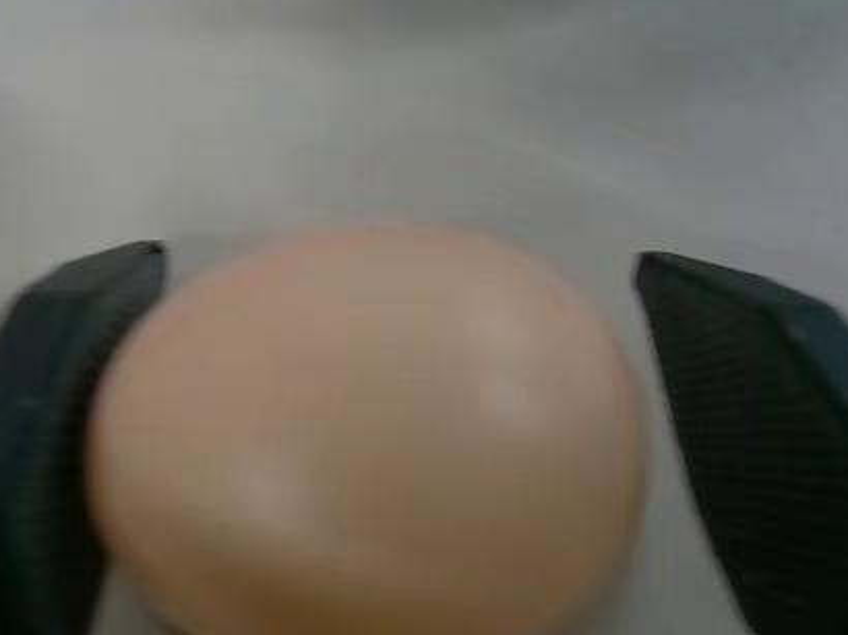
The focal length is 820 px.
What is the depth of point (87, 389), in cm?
7.2
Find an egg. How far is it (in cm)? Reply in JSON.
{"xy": [369, 439], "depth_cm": 6.5}
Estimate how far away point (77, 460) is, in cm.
7.0
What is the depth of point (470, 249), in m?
0.08
